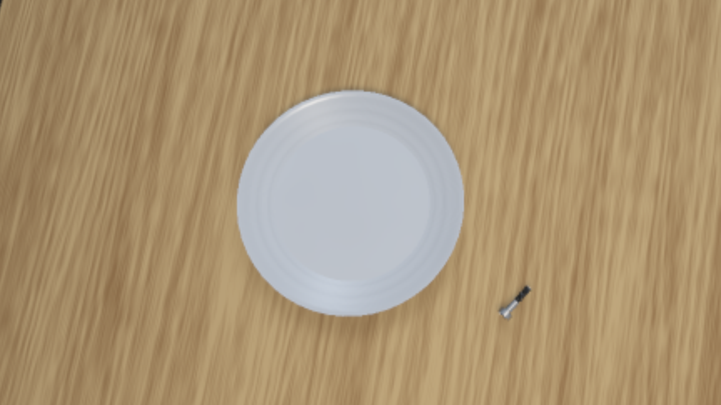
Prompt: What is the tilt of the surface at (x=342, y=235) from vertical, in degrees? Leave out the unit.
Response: 90

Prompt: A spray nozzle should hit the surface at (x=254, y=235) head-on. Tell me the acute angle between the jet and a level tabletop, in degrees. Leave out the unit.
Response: 66

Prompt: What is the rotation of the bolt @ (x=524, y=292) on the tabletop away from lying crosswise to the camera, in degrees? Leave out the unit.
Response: 46

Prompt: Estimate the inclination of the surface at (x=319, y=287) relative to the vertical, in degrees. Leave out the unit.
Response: 66

